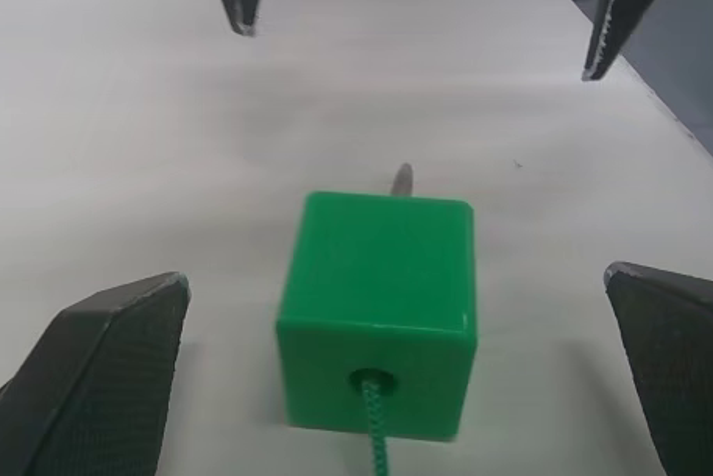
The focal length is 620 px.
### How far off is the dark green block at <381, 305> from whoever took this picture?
~0.087m

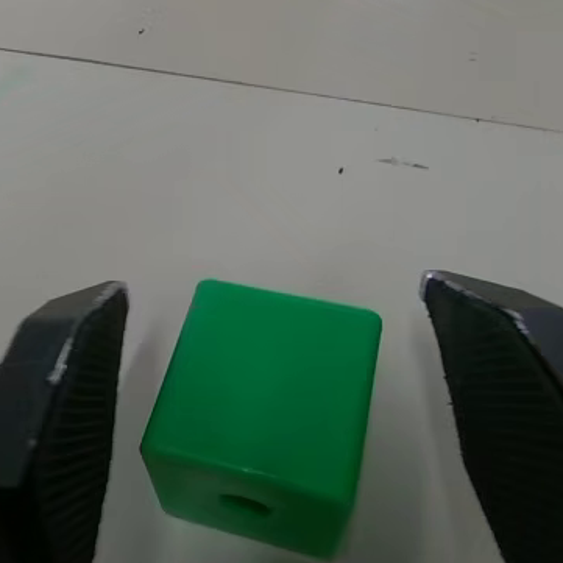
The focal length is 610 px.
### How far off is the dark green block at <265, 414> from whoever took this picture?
~0.083m

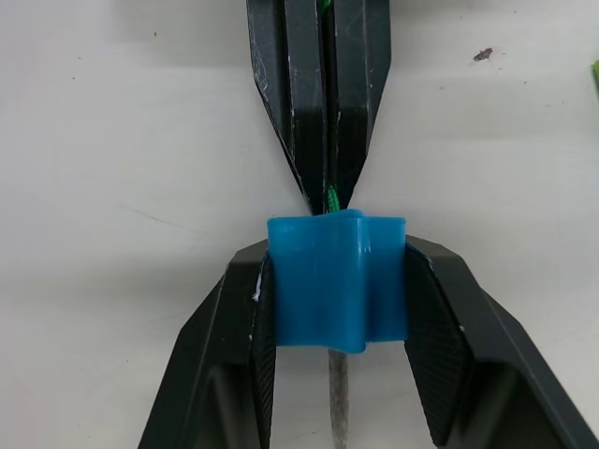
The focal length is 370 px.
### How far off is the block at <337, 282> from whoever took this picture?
~0.077m

